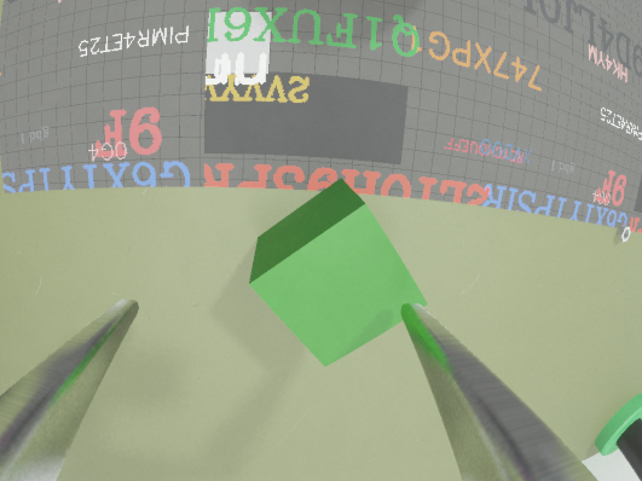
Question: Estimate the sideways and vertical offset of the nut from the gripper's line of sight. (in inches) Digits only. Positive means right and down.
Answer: 8, -1

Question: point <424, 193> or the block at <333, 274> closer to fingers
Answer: block at <333, 274>

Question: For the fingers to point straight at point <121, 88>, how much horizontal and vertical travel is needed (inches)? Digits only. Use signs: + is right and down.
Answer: -2, -3

